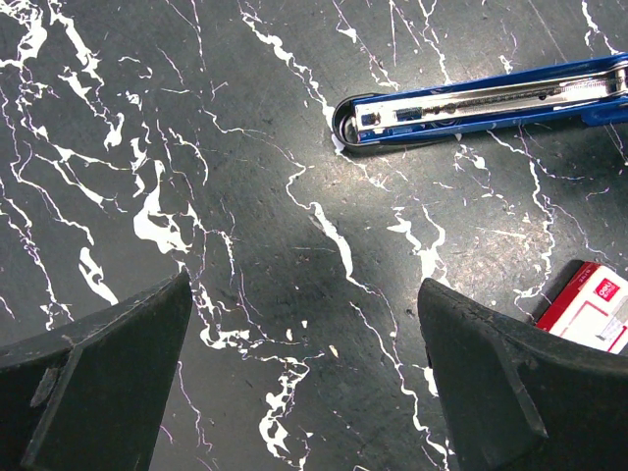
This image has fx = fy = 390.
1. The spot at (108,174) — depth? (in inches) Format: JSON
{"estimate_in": 9.4}
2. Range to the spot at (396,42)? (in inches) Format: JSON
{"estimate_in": 8.6}
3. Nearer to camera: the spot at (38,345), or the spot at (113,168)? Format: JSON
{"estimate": "spot at (38,345)"}
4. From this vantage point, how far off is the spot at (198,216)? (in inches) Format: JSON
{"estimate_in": 9.3}
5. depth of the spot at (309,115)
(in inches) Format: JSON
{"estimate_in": 8.9}
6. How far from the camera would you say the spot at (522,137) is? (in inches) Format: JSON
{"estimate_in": 8.5}
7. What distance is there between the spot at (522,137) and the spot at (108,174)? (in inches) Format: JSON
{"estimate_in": 9.7}
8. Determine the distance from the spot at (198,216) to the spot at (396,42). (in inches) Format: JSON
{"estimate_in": 6.1}
